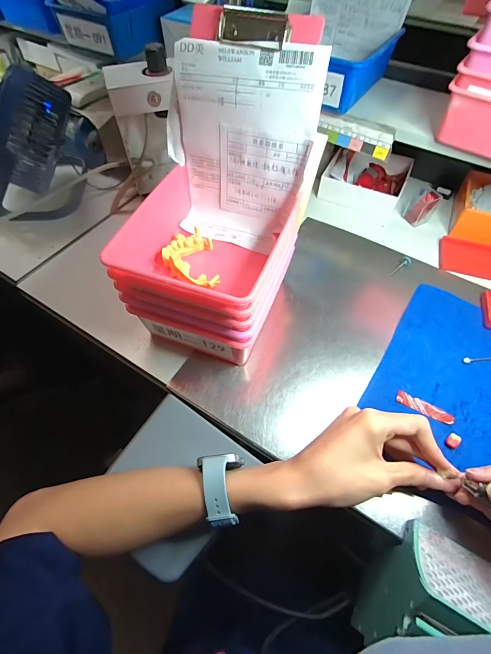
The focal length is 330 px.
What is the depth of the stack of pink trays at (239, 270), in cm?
39.5
